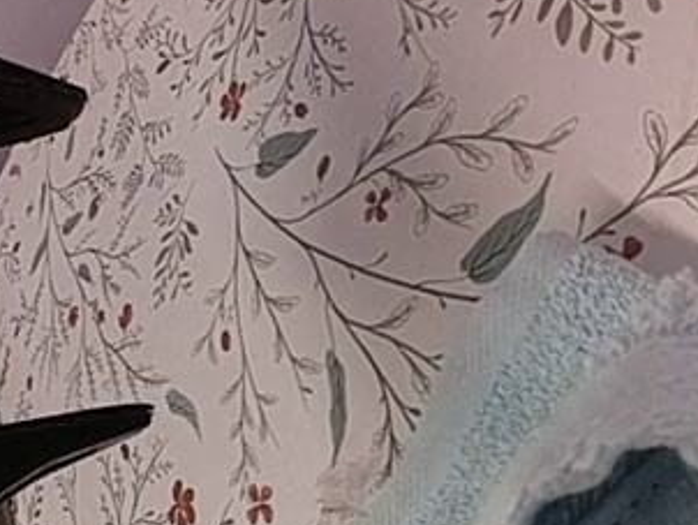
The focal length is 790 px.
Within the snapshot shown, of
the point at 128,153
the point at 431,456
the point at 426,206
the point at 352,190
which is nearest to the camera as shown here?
the point at 431,456

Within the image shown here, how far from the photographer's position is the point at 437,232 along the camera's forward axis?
0.224m

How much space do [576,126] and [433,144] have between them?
49 millimetres

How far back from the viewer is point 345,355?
9.33 inches

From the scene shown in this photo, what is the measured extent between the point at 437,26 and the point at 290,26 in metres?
0.083

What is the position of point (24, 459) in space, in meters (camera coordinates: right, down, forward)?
(-0.072, 0.041, 0.160)

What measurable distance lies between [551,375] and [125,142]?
0.939 feet

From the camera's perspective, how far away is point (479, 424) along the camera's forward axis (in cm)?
17.6

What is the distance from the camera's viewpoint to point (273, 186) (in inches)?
11.26

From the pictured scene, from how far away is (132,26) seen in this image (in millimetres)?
426

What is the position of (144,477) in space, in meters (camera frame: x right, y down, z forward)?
(-0.083, 0.084, 0.301)

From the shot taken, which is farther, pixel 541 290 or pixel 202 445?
pixel 202 445

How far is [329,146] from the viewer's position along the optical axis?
26.9 cm

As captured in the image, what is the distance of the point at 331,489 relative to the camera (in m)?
0.227

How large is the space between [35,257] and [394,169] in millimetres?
281

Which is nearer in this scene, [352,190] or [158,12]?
[352,190]

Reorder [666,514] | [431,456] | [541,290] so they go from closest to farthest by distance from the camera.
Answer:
[666,514] < [541,290] < [431,456]

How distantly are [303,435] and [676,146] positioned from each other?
0.457 ft

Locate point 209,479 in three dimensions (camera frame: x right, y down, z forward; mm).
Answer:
(-50, 76, 270)

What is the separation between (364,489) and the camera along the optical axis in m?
0.218

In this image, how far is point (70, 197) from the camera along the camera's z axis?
422 mm

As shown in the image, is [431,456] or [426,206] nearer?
[431,456]

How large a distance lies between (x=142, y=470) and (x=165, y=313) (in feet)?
0.211
